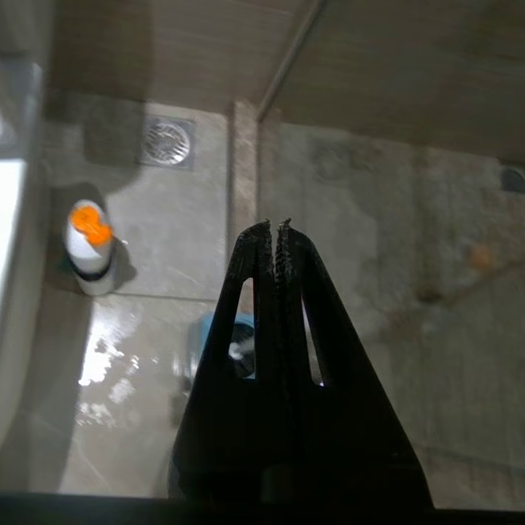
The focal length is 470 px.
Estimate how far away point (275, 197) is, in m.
0.858
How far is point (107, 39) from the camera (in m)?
0.720
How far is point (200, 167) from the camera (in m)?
0.872
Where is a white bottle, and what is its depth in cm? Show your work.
Pixel: (87, 238)
Opposite edges: (65, 249), (114, 246)
Size in the image = √((114 - 65)² + (249 - 246)²) = 49 px
Actual size ≈ 5.7 cm
Distance = focal length × actual size / size in the image = 470 × 5.7 / 49 = 54.7 cm
